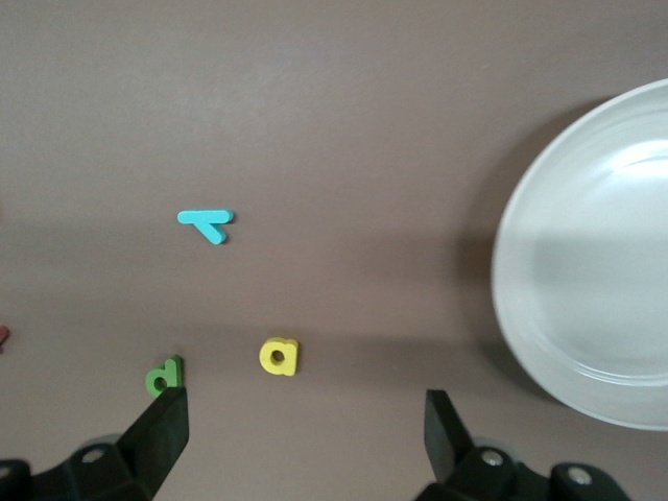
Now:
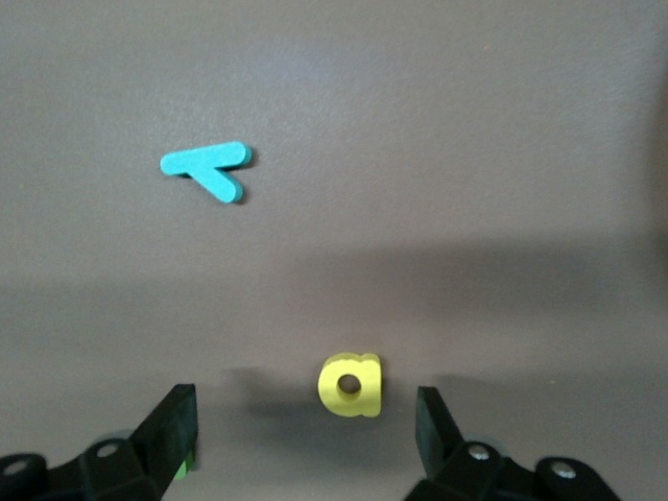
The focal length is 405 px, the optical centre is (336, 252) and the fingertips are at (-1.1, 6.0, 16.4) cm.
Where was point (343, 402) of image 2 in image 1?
[273, 366]
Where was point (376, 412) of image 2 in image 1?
[292, 373]
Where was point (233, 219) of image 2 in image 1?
[218, 253]
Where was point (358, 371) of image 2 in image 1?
[283, 349]
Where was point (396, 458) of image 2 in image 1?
[302, 400]
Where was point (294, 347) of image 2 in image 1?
[248, 330]
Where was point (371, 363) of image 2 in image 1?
[291, 346]
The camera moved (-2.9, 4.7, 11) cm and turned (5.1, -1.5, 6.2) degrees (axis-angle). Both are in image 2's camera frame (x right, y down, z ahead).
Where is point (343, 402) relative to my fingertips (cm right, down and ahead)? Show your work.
Match in image 1: (273, 366)
Lens distortion: small
Corrected for the turn = (273, 366) rotated by (-5.1, 1.5, -6.2) degrees = (297, 411)
Shift in x = 297 − 343 = -46 px
Pixels from centre = 297 − 336 = -39 px
Depth = (focal length × move right − pixels from centre × move ahead) / shift = (405 × (-2.9) − (-39) × 11) / (-46) = (-1174.5 − (-429)) / (-46) = -745.5 / (-46) = 16.2 cm
Right of the camera = (x − centre x) × depth / focal length = (343 − 336) × 16.2 / 405 = 0.3 cm
Down from the camera = (y − centre y) × depth / focal length = (402 − 252) × 16.2 / 405 = 6.0 cm
Offset = (right, down, depth) − fingertips = (0.3, 6.0, 16.2) − (-1.1, 6.0, 16.4) = (1.4, 0.0, -0.2) cm
Between the fingers? yes
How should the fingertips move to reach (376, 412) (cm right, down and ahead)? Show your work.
Match in image 1: (292, 373)
Lens distortion: small
Corrected for the turn = (292, 373) rotated by (-5.1, 1.5, -6.2) degrees = (317, 417)
Shift in x = 317 − 376 = -59 px
Pixels from centre = 317 − 336 = -19 px
Depth = (focal length × move right − pixels from centre × move ahead) / shift = (405 × (-2.9) − (-19) × 11) / (-59) = (-1174.5 − (-209)) / (-59) = -965.5 / (-59) = 16.4 cm
Right of the camera = (x − centre x) × depth / focal length = (376 − 336) × 16.4 / 405 = 1.6 cm
Down from the camera = (y − centre y) × depth / focal length = (412 − 252) × 16.4 / 405 = 6.5 cm
Offset = (right, down, depth) − fingertips = (1.6, 6.5, 16.4) − (-1.1, 6.0, 16.4) = (2.7, 0.5, 0.0) cm
Between the fingers? maybe
